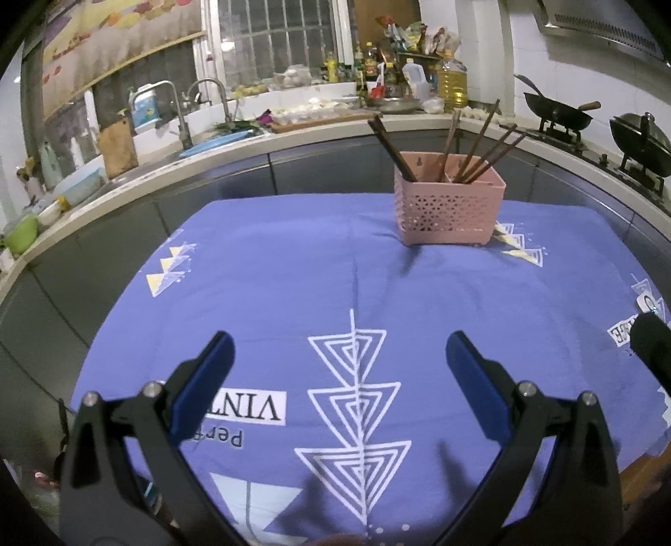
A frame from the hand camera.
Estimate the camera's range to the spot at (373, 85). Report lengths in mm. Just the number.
1090
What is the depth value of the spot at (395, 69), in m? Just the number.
0.978
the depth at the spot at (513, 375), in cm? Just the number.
21.3
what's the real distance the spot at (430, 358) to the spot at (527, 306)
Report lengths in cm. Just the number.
16.4
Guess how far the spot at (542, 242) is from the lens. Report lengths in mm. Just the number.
375
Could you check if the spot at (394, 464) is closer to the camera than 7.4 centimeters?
No
